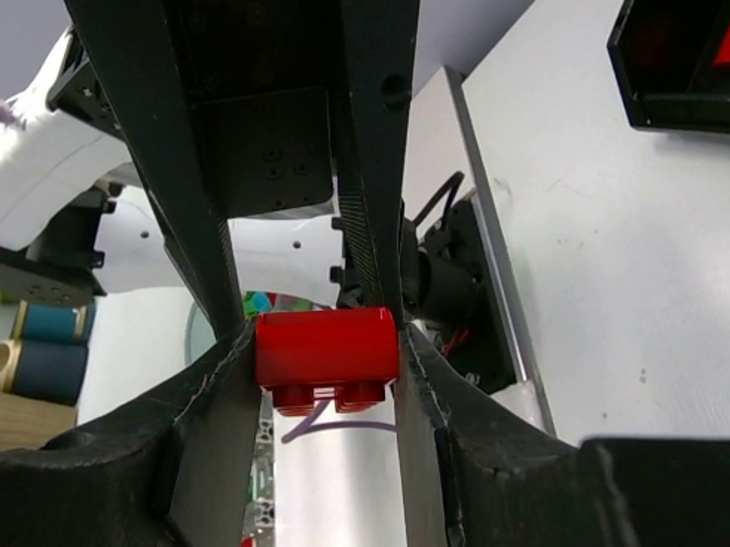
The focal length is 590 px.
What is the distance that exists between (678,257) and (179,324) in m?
1.01

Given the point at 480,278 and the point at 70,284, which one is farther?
the point at 480,278

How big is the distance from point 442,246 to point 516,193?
9.5 centimetres

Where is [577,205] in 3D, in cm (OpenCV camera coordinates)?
(17.4, -5.6, 48.0)

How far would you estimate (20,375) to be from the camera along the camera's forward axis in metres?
2.23

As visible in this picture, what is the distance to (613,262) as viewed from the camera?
43.7 cm

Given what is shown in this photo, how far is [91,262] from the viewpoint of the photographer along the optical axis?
42.5 centimetres

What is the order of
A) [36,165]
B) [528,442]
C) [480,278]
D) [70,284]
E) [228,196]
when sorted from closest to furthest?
[528,442] → [228,196] → [36,165] → [70,284] → [480,278]

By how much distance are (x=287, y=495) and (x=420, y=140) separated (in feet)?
1.69

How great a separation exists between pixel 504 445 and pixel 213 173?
4.74 inches

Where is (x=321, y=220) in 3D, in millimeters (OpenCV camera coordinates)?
(-35, -43, 472)

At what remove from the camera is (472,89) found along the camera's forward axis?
64.6cm

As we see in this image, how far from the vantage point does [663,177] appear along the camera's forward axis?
41.6 cm

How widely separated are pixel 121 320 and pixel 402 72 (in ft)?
6.06

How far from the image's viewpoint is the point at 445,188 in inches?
23.79

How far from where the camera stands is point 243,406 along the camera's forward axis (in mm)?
112

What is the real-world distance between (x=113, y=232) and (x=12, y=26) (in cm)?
33.7

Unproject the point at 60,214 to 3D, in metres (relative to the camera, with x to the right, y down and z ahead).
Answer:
(-0.222, -0.043, 0.416)

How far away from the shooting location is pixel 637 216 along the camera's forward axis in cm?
42.8

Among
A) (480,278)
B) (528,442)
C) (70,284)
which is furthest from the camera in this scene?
(480,278)

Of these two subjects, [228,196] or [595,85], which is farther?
[595,85]

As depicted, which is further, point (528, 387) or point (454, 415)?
point (528, 387)

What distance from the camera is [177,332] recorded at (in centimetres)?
119.7
